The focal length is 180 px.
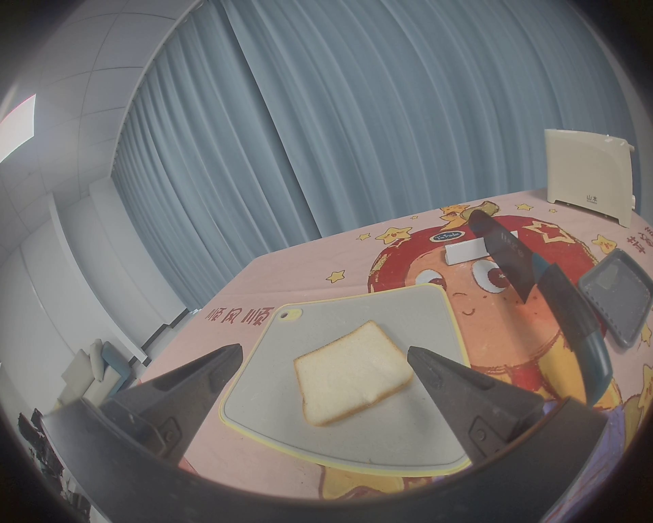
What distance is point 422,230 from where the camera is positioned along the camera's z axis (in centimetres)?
34.1

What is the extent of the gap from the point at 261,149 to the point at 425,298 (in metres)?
1.099

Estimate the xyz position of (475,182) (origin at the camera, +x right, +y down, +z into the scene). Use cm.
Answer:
(75.8, -40.0, 68.1)

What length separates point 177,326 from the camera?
7.813ft

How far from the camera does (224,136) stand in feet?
2.944

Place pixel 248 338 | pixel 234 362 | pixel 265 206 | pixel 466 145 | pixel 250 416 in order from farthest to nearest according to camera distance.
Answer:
pixel 265 206
pixel 466 145
pixel 248 338
pixel 250 416
pixel 234 362

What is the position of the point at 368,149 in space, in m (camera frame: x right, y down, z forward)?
(0.206, -0.547, 0.763)

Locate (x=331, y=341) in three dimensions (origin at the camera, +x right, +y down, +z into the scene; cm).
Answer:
(0.6, 9.4, 19.6)

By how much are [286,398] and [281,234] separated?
42.65 inches

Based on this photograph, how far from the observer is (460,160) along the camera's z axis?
647 mm

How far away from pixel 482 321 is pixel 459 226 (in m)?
0.231

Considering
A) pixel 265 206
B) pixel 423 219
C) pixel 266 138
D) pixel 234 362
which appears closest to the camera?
pixel 234 362

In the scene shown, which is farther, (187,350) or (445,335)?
(187,350)

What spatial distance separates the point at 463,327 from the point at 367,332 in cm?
9.9

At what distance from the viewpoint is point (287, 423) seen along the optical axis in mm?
125

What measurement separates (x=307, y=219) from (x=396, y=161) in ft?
1.927

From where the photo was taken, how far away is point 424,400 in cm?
10.3

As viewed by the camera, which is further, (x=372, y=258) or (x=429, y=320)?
(x=372, y=258)

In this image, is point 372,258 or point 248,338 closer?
point 248,338

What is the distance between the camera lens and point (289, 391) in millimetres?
156

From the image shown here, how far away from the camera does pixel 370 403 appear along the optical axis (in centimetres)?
11.6

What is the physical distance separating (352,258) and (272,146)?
88.2cm

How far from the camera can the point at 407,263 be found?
10.61 inches
